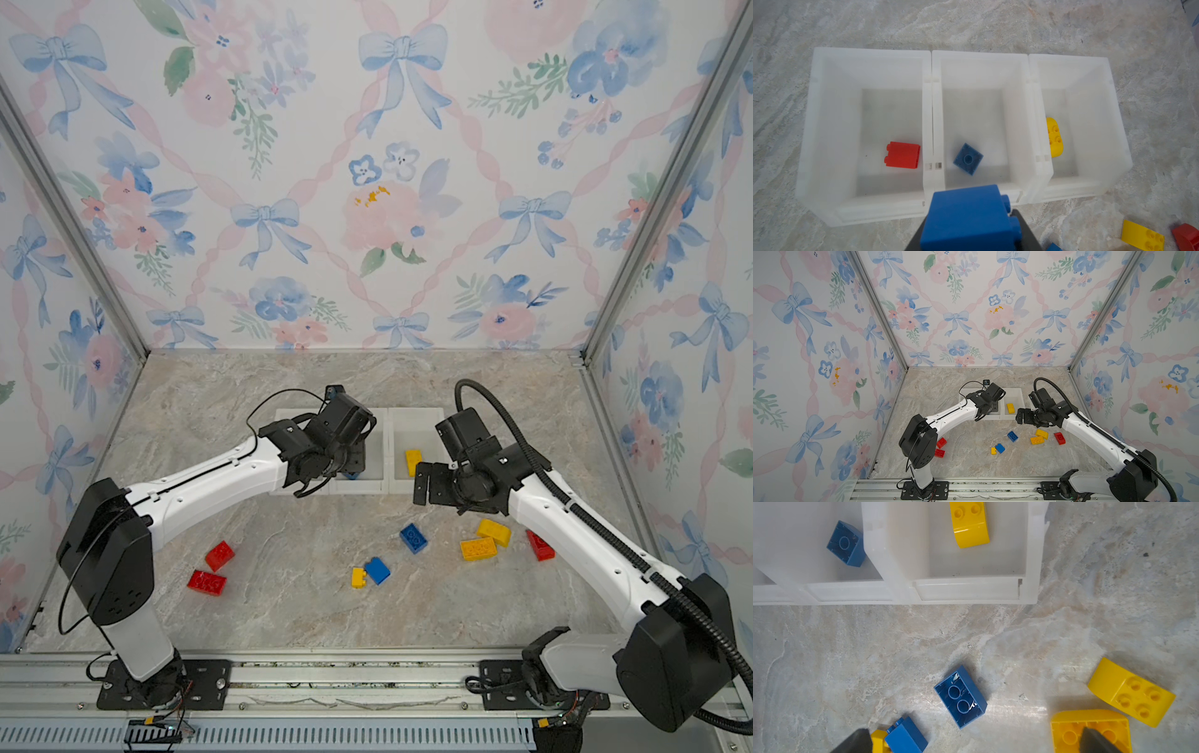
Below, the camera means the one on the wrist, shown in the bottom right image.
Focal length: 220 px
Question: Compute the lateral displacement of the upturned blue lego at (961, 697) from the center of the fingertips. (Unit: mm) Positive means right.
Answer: -14

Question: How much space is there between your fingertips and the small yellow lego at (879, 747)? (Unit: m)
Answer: 0.212

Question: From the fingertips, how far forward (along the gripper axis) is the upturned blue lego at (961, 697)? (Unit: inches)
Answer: 4.0

